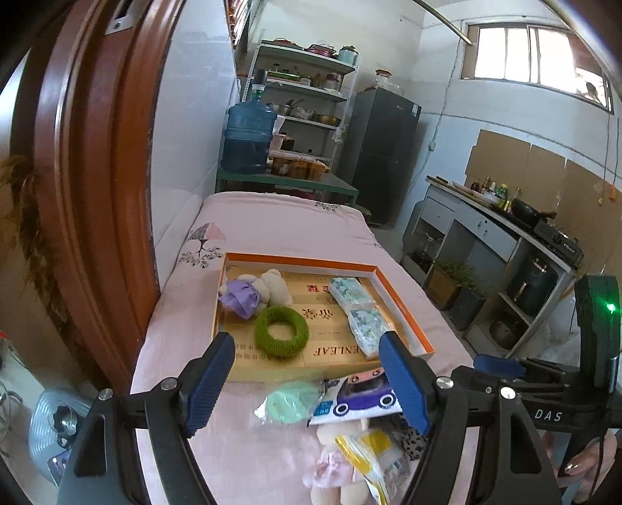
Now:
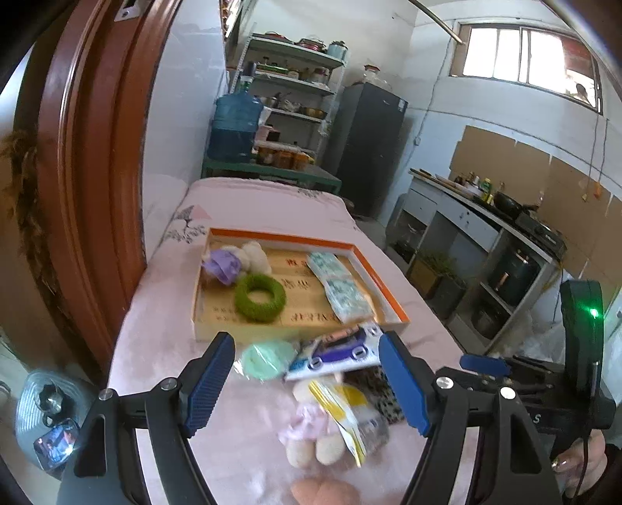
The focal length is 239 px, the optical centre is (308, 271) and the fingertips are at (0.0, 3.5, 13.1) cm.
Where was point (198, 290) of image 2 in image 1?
[216, 324]
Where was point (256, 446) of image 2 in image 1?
[280, 489]
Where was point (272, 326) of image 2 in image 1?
[295, 367]
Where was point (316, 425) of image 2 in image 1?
[341, 473]
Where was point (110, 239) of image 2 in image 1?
[119, 273]
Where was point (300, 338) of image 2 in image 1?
[324, 378]
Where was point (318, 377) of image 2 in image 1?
[344, 424]
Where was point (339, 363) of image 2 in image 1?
[366, 410]
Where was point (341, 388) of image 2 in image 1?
[367, 437]
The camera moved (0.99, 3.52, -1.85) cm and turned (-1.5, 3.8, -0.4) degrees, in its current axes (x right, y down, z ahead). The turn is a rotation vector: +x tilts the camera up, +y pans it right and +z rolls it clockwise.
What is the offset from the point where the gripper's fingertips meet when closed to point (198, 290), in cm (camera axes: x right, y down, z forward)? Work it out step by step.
Match in image 1: (216, 324)
Lens distortion: too large to triangulate
Depth by eye: about 28.0 cm
Right of the camera: about -13.8 cm
Down from the camera: about 2.4 cm
Offset = (right, down, depth) - fingertips = (-13.8, 2.4, 28.0) - (0.0, 3.5, 13.1) = (-13.8, -1.1, 14.9) cm
Between the fingers? no
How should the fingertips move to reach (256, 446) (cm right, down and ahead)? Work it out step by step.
Match in image 1: (280, 489)
Lens distortion: too large to triangulate
Depth by eye: about 16.6 cm
Right of the camera: about -4.5 cm
Down from the camera: about 15.6 cm
Offset = (right, down, depth) - fingertips = (-4.5, 15.6, 16.6) - (0.0, 3.5, 13.1) = (-4.5, 12.1, 3.5) cm
Between the fingers? no
